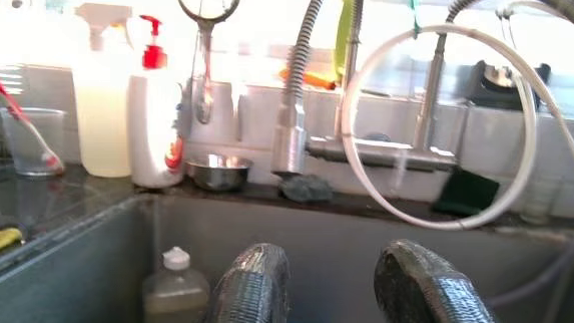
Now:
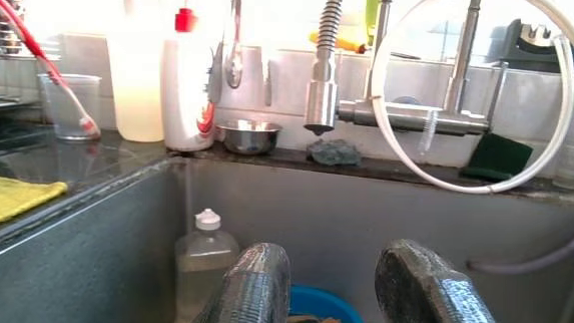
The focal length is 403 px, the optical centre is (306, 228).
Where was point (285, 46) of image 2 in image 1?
[256, 82]
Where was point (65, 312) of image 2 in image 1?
out of view
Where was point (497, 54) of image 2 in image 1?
[463, 93]
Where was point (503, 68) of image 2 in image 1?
[469, 107]
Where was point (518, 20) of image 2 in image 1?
[482, 61]
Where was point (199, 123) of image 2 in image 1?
[168, 159]
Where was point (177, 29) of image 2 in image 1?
[146, 66]
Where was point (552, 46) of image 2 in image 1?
[514, 86]
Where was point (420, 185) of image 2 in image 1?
[392, 221]
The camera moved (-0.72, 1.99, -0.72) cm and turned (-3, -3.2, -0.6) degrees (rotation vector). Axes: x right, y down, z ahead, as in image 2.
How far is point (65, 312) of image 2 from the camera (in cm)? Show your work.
Match in image 1: out of view, so can't triangulate
Estimated depth ≈ 31.9 cm
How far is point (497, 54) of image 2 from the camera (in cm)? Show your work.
Match in image 1: (463, 93)
Lens distortion: small
Corrected for the turn = (463, 93) rotated by (3, 3.2, 0.6) degrees = (495, 67)
Parallax in y = 67 - 54 = 13 px
Pixels from centre = 67 - 228 = -161 px
Depth = (focal length * move down - pixels from centre * move ahead) / parallax = (403 * 1.99 - (-161) * (-0.72)) / 13 = (801.97 - 115.92) / 13 = 686.05 / 13 = 52.8 cm
